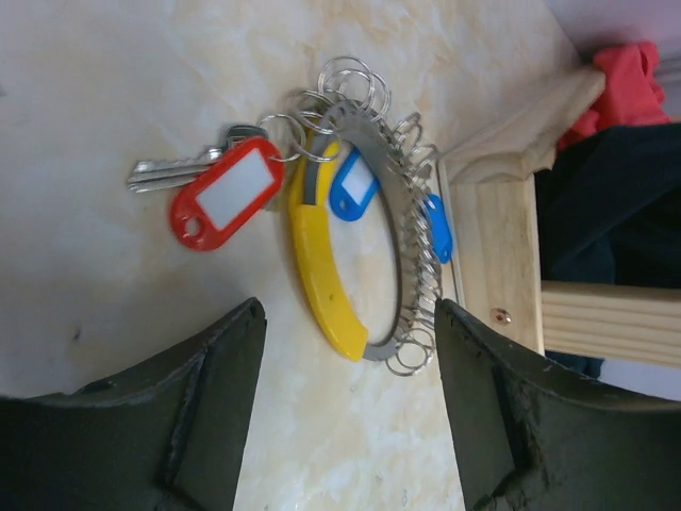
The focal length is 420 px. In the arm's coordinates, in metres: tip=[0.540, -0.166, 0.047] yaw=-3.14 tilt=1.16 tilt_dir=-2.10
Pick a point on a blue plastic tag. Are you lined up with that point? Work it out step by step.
Blue plastic tag: at (355, 183)
Where the gripper would land if lowered straight down: (297, 305)
Gap right in the picture ~ 0.030 m
Gap up in the picture ~ 0.053 m
Picture right, in the arm's axes = (cos(yaw), sin(yaw)) = (cos(-3.14), sin(-3.14)) = (-1.000, -0.002)
Picture up, in the arm's axes = (-sin(yaw), cos(yaw)) = (0.002, -1.000)
Move = gap right * picture right + gap up * picture up = 0.030 * (-1.000, -0.002) + 0.053 * (0.002, -1.000) = (-0.030, -0.053) m
Target = tip + move = (0.540, -0.166) + (-0.030, -0.053) = (0.510, -0.219) m
Length of the move = sqrt((-0.030)**2 + (-0.053)**2) = 0.061 m
Lined up (within 0.02 m)? 0.061 >= 0.02, so no
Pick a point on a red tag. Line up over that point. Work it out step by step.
Red tag: at (211, 208)
Where the gripper would land if lowered straight down: (297, 305)
Gap right in the picture ~ -0.043 m
Gap up in the picture ~ 0.033 m
Picture right, in the arm's axes = (cos(yaw), sin(yaw)) = (cos(-3.14), sin(-3.14)) = (-1.000, -0.002)
Picture up, in the arm's axes = (-sin(yaw), cos(yaw)) = (0.002, -1.000)
Move = gap right * picture right + gap up * picture up = -0.043 * (-1.000, -0.002) + 0.033 * (0.002, -1.000) = (0.043, -0.033) m
Target = tip + move = (0.540, -0.166) + (0.043, -0.033) = (0.583, -0.199) m
Length of the move = sqrt(0.043**2 + (-0.033)**2) = 0.054 m
Lined up already (within 0.02 m)? 0.054 >= 0.02, so no
